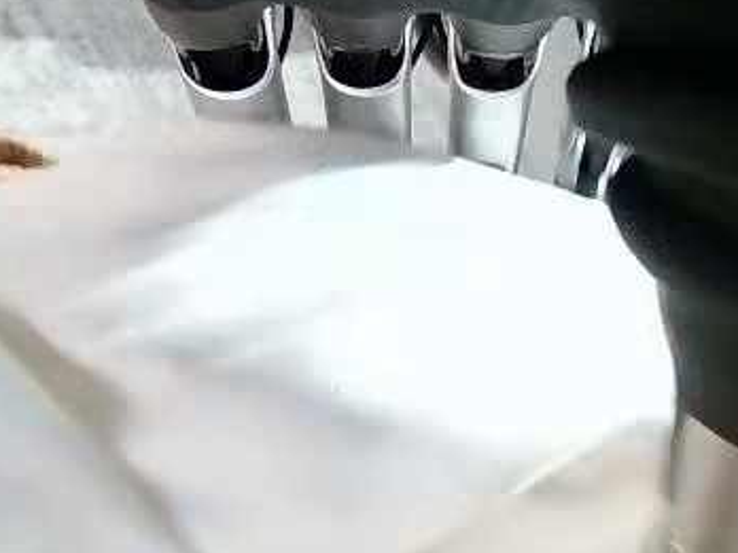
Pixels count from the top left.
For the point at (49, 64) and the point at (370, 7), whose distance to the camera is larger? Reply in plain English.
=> My answer is the point at (49, 64).
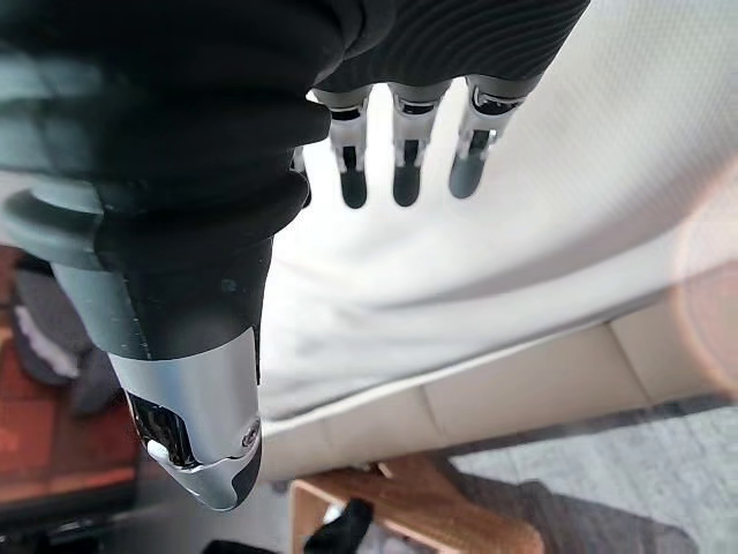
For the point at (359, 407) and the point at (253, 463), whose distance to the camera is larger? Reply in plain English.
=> My answer is the point at (359, 407).
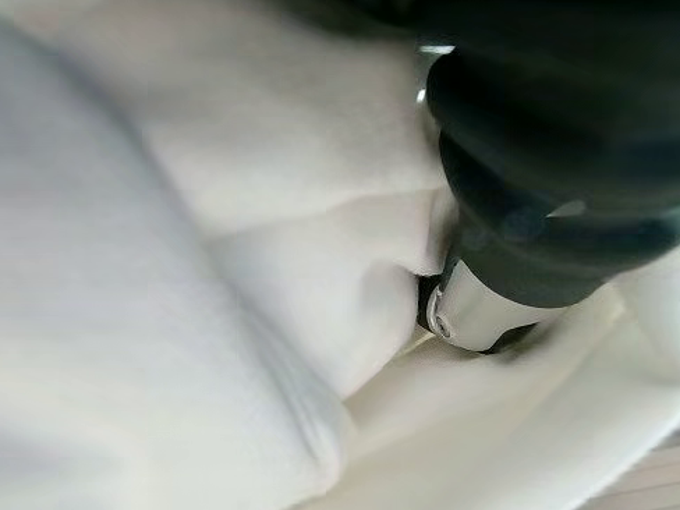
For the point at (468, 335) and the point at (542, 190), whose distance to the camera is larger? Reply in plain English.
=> My answer is the point at (468, 335).
